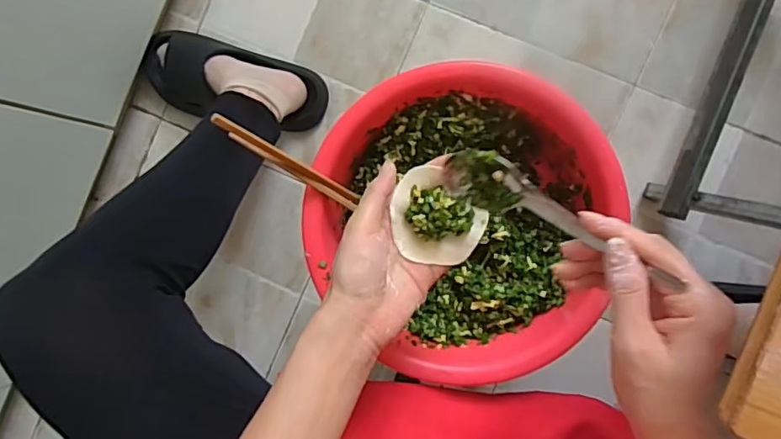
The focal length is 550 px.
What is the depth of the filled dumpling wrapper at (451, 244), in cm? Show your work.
Endpoints: (437, 165), (437, 265)
True span ≈ 7.5 cm
Span in pixels = 265 − 165 = 100 px
Distance = focal length × true span ÷ span in pixels = 550 × 7.5 ÷ 100 = 41.2 cm
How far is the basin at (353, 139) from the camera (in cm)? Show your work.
Endpoints: (300, 218), (630, 218)
True span ≈ 31.0 cm
Span in pixels = 630 − 300 = 330 px
Distance = focal length × true span ÷ span in pixels = 550 × 31.0 ÷ 330 = 51.7 cm
